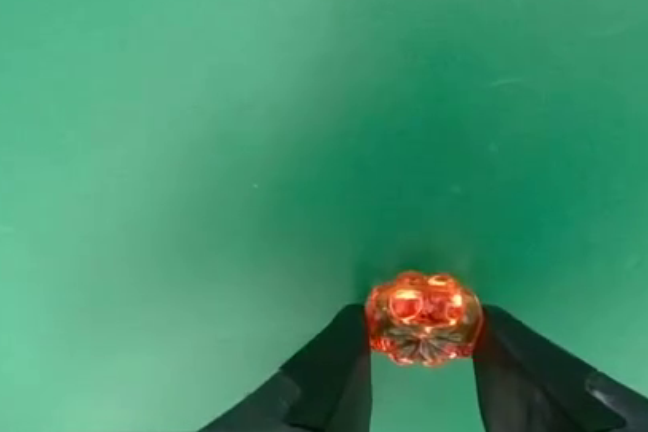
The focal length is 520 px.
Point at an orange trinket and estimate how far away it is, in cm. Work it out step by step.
Position in the image: (422, 318)
Edges: (424, 274), (424, 365)
Apparent span = 365 - 274 = 91 px
Real span ~ 1.9 cm
Depth = focal length * real span / apparent span = 520 * 1.9 / 91 = 10.9 cm
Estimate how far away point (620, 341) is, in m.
0.112
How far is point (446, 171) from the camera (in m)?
0.101
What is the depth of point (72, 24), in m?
0.096
